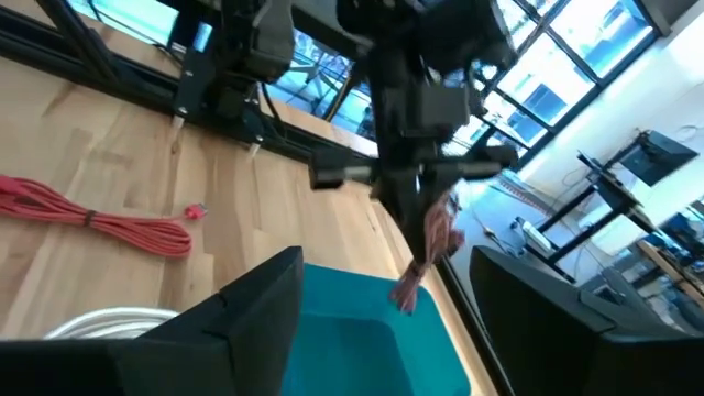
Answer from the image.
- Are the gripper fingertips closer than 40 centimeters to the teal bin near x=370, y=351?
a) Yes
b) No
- a
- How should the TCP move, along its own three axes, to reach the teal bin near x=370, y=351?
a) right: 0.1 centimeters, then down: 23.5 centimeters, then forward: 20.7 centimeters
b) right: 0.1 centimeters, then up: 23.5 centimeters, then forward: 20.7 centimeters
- a
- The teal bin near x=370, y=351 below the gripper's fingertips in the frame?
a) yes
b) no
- a
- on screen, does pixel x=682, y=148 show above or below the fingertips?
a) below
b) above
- b
